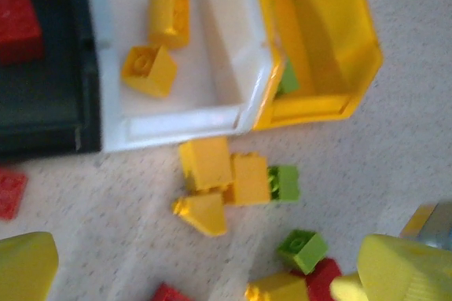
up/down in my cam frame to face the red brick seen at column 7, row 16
up
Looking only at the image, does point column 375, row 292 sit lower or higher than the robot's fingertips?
lower
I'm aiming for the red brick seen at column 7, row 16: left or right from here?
left
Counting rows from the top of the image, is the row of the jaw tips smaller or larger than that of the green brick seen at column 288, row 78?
larger
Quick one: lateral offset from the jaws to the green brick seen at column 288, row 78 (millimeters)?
74 right
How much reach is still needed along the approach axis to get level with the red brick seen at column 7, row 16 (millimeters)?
140
